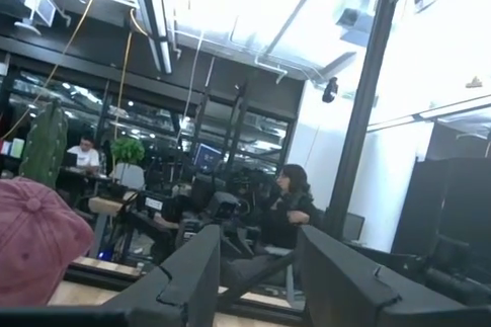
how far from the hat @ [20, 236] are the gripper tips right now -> Roughly 0.413 metres
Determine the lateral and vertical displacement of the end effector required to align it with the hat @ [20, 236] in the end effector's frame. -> 0.278 metres left, 0.147 metres down
